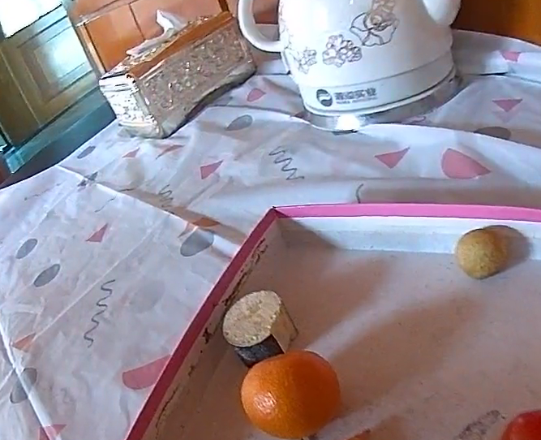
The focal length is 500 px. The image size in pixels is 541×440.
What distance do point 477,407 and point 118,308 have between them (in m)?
0.26

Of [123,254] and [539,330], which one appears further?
[123,254]

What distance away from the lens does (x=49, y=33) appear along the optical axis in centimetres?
386.3

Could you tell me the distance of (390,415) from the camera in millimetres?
196

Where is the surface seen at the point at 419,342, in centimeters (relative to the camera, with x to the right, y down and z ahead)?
(7.0, 5.7, 22.1)

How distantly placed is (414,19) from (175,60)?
0.31 meters

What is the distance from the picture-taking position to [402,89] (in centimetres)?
40.6

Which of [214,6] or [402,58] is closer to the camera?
[402,58]

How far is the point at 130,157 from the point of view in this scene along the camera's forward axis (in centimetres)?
59.9

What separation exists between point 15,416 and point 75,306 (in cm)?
10.2

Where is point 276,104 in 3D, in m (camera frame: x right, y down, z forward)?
(0.002, -0.126, 0.537)

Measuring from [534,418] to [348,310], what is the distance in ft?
0.40

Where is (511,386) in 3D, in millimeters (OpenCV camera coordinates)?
(101, 69, 184)

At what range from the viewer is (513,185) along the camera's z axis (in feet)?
0.93

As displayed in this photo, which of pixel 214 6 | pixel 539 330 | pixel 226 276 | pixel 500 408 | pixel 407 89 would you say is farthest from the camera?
pixel 214 6

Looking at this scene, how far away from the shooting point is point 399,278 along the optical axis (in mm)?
259

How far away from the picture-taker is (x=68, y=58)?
13.205 feet

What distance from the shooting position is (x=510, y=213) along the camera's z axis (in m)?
0.23

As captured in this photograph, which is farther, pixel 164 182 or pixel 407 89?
pixel 164 182

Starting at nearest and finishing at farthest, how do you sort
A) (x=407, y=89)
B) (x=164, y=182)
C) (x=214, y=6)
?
(x=407, y=89) < (x=164, y=182) < (x=214, y=6)

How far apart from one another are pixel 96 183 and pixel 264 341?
16.65 inches

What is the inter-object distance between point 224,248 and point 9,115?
4.28m

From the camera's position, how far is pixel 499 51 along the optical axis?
1.381 feet
